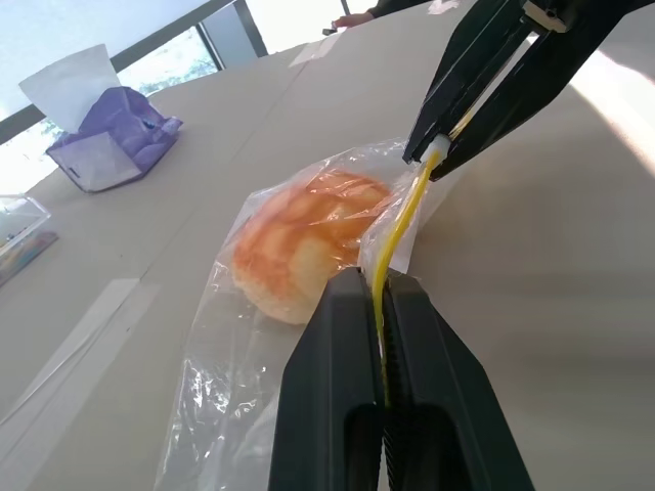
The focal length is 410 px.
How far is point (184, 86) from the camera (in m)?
0.717
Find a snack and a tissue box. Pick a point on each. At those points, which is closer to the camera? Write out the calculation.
Snack: at (303, 235), depth ≈ 18.0 cm
Tissue box: at (121, 138), depth ≈ 41.6 cm
Depths: 18.0 < 41.6
Closer to the camera: snack
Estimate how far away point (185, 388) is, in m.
0.188
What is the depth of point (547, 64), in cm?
12.0
